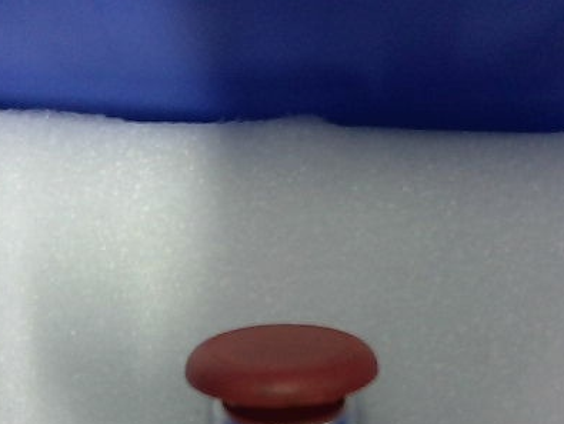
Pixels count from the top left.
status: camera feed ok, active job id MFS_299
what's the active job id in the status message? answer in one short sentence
the active job id is MFS_299.
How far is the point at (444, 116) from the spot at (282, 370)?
Approximately 0.074 meters.
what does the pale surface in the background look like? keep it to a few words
whitish, foam-like and slightly sparkly
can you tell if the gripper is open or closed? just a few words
can't tell, no jaws clearly visible
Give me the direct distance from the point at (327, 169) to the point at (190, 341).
It comes to 0.053 meters.
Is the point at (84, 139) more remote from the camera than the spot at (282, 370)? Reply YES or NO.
YES
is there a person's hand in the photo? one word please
no
